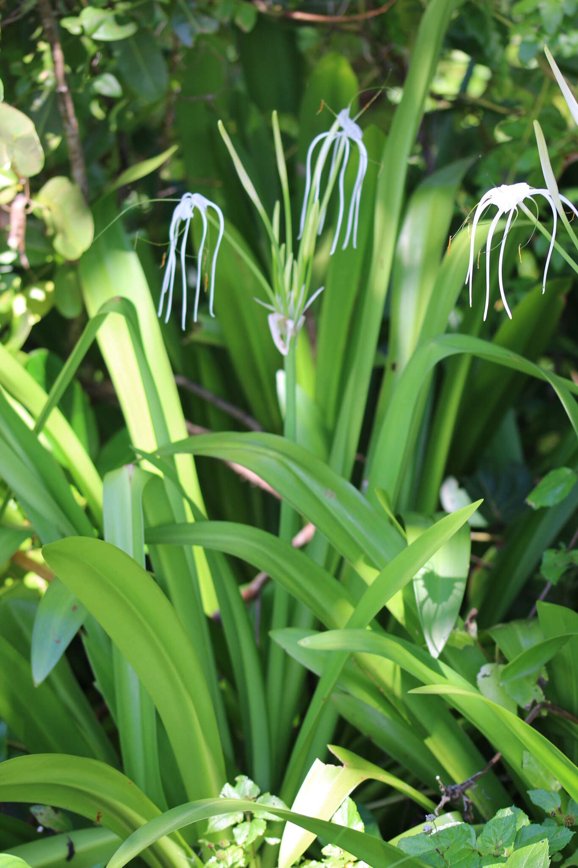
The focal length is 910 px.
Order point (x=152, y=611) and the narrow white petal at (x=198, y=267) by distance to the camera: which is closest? The nearer to the camera, of point (x=152, y=611) and the narrow white petal at (x=198, y=267), is point (x=152, y=611).
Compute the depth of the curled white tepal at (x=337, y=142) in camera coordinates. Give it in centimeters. The curled white tepal at (x=337, y=142) sits 79.3 centimetres from the camera.
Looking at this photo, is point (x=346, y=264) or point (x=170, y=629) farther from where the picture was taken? Out of point (x=346, y=264) and point (x=170, y=629), the one further from the camera is point (x=346, y=264).
